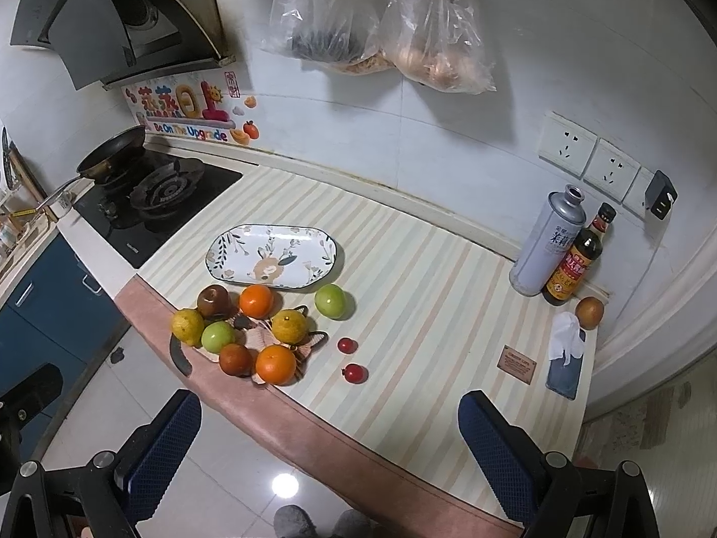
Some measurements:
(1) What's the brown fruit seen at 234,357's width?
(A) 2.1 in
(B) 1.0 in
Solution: A
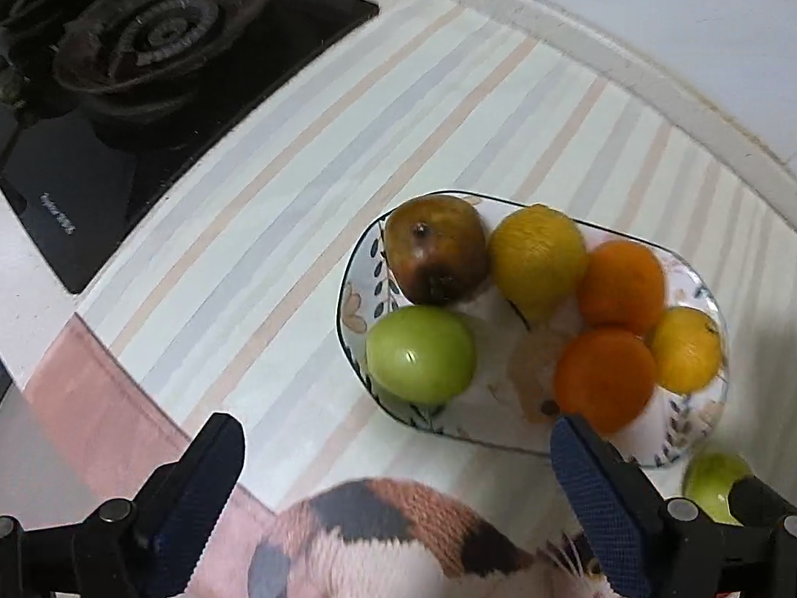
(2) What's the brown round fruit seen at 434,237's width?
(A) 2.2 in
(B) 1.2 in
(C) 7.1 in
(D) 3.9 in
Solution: A
